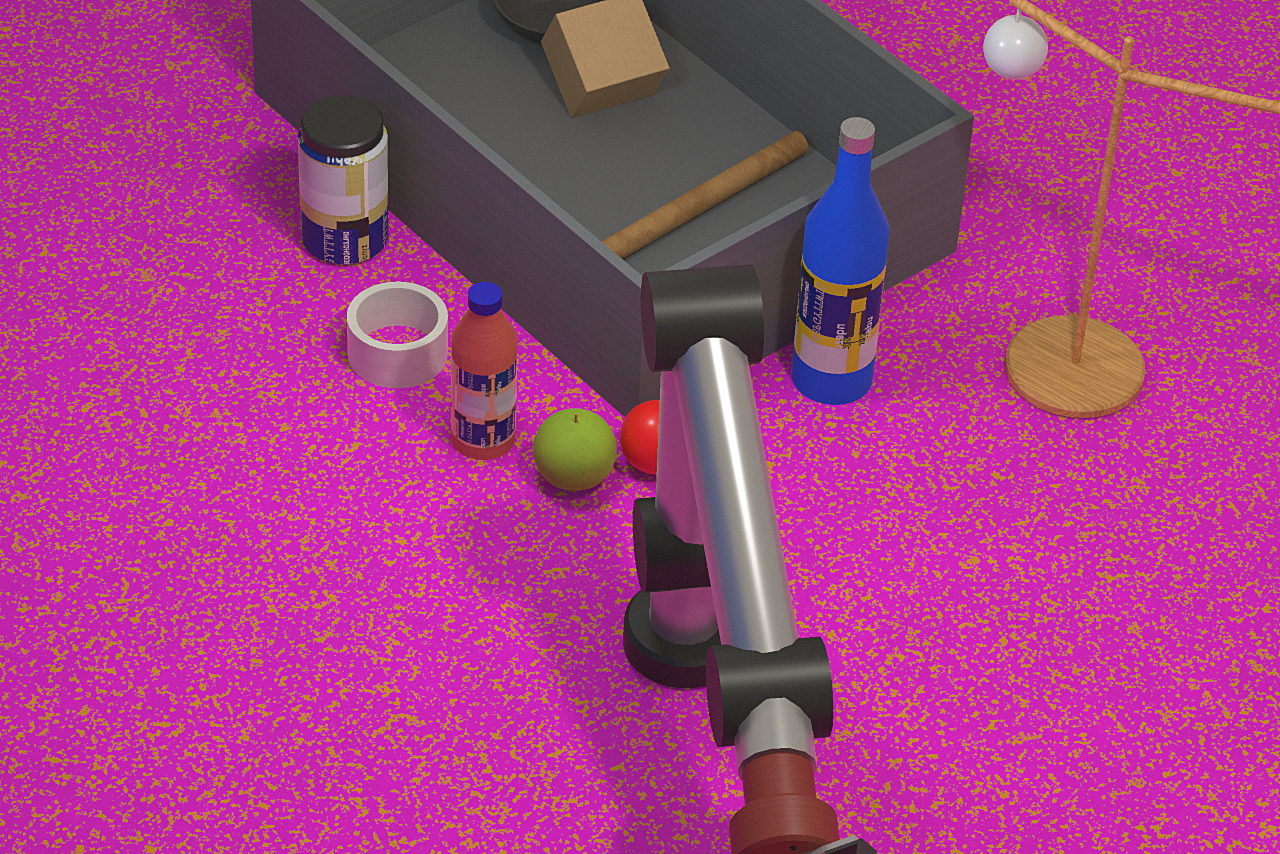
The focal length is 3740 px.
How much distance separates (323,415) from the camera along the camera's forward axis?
341.9cm

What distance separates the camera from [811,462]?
340.0 centimetres

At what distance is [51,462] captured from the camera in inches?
132.40

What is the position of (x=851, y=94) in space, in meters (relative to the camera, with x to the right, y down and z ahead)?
(0.204, -0.321, 3.616)

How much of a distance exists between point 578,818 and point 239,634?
0.353 meters

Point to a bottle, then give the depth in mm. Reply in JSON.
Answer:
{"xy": [842, 278], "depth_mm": 3344}

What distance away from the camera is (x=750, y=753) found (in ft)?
9.367

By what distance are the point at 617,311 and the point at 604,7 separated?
1.496ft

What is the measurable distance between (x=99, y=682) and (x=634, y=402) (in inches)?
22.08

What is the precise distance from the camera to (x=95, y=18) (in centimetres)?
381.5

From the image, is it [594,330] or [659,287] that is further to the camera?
[594,330]

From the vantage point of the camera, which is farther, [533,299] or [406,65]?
[406,65]

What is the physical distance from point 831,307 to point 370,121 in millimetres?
473

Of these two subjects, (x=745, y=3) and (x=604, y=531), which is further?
(x=745, y=3)

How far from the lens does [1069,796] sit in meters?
3.131

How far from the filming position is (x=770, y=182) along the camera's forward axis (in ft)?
12.039

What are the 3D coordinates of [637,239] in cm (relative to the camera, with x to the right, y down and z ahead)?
(-0.2, -17.9, 357.2)

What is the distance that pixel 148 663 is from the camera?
125.86 inches
